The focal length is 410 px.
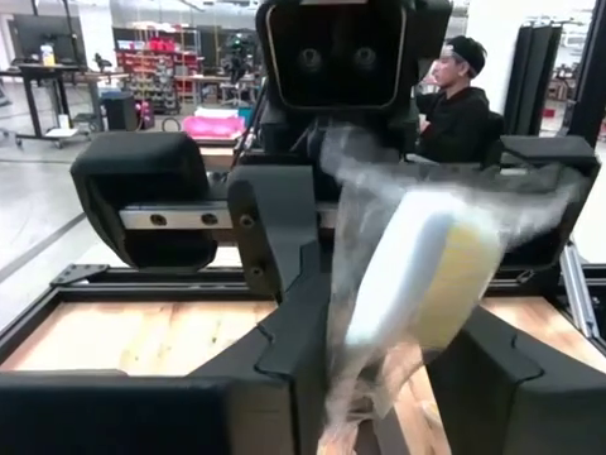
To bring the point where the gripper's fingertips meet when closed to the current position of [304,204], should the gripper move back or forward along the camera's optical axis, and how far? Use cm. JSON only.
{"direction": "forward", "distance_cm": 2.8}

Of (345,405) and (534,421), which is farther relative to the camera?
(345,405)

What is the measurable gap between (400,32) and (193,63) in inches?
198.31

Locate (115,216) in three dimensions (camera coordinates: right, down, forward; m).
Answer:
(-0.073, -0.004, 0.166)

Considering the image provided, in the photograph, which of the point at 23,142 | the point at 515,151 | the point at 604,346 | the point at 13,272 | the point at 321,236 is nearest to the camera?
the point at 515,151

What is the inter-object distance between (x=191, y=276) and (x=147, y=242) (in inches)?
19.58

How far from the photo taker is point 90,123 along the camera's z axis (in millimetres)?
5132

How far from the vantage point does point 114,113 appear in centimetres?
482.2

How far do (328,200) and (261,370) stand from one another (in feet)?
0.341

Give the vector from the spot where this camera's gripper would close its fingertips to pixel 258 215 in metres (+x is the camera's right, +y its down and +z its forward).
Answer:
(-0.035, -0.024, 0.035)

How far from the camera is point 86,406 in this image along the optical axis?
3.6 cm

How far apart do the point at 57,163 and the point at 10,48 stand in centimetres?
133.3

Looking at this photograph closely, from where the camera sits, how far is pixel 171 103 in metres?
4.830

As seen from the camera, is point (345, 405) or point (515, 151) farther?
point (515, 151)

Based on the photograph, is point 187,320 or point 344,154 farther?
point 187,320

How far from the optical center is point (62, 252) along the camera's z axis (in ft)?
9.217

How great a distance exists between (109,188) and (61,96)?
5777 mm

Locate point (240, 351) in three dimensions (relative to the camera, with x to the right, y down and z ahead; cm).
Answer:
(-1.0, 2.0, 6.7)

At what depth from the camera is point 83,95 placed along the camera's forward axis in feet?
16.551

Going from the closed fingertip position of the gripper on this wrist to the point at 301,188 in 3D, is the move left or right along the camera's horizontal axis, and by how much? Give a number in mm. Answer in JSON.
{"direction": "left", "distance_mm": 21}

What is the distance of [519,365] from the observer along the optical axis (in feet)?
0.192

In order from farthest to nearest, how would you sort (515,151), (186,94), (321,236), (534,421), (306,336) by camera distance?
(186,94) > (321,236) > (515,151) > (306,336) > (534,421)

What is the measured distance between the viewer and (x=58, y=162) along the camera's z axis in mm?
4790

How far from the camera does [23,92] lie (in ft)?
16.984

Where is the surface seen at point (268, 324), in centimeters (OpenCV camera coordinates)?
(-0.6, 1.8, 7.7)

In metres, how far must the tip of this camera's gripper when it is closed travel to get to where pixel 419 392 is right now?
0.382

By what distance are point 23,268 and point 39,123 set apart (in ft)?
10.723
